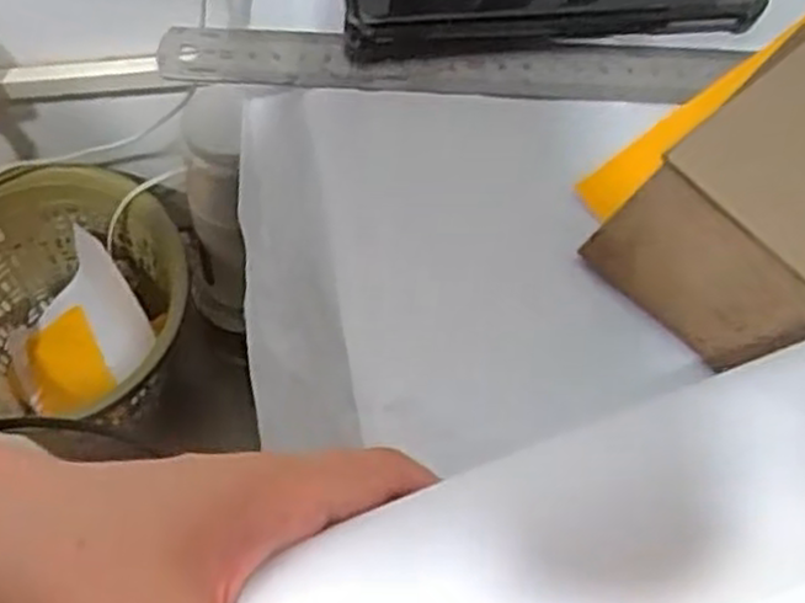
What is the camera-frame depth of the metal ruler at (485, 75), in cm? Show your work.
Edge pixels: (155, 57), (719, 78)
Actual span across the line of sight ≈ 22.5 cm
Apparent span = sqrt((719 - 155)^2 + (78 - 57)^2) = 564 px
Focal length ≈ 940 px
Distance = focal length * actual span / apparent span = 940 * 22.5 / 564 = 37.5 cm
